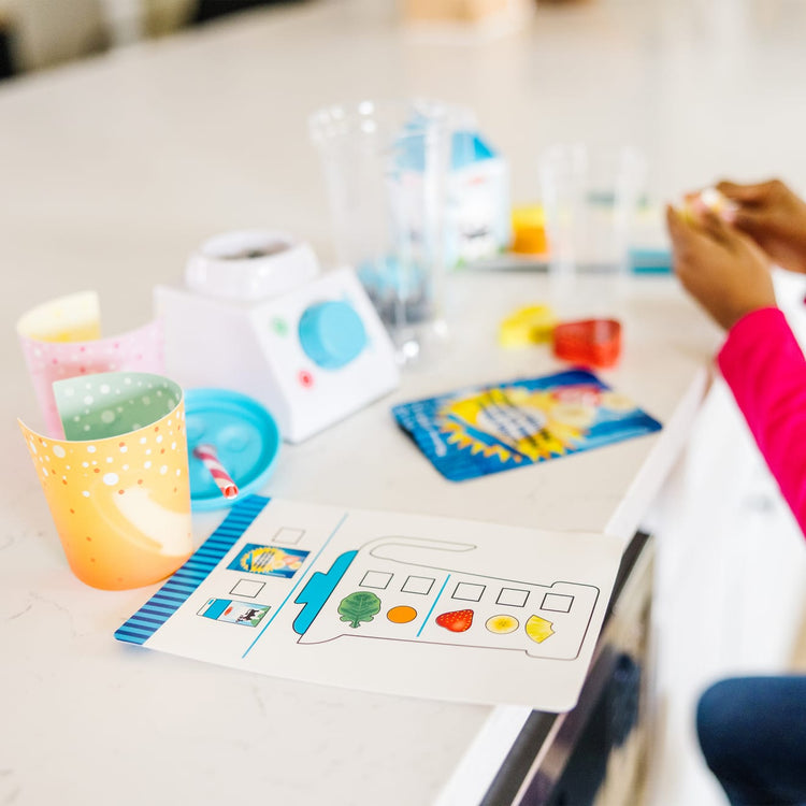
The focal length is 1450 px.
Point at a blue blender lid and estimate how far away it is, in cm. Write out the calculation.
Position in the image: (230, 443)
Edge pixels: (227, 389), (230, 505)
Size in pixels = √((230 - 227)² + (505 - 389)²) = 116 px
Actual size ≈ 6.0 cm
Distance from the camera = focal length · actual size / size in pixels = 1450 · 6.0 / 116 = 75.0 cm
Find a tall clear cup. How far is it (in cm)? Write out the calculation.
Position in the image: (391, 206)
Edge pixels: (374, 101), (415, 357)
Size in pixels = √((415 - 374)² + (357 - 101)²) = 259 px
Actual size ≈ 15.3 cm
Distance from the camera = focal length · actual size / size in pixels = 1450 · 15.3 / 259 = 85.7 cm
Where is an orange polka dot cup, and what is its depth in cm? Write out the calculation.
Position in the image: (118, 477)
Edge pixels: (108, 374), (129, 587)
Size in pixels = √((129 - 108)² + (587 - 374)²) = 214 px
Actual size ≈ 9.9 cm
Distance from the camera = focal length · actual size / size in pixels = 1450 · 9.9 / 214 = 67.1 cm
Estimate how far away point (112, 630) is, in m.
0.66
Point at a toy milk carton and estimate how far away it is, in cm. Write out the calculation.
Position in the image: (476, 201)
Edge pixels: (476, 132), (477, 259)
Size in pixels = √((477 - 476)² + (259 - 132)²) = 127 px
Actual size ≈ 8.2 cm
Distance from the camera = focal length · actual size / size in pixels = 1450 · 8.2 / 127 = 93.6 cm
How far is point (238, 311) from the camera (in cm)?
76.3
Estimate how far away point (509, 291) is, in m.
0.94
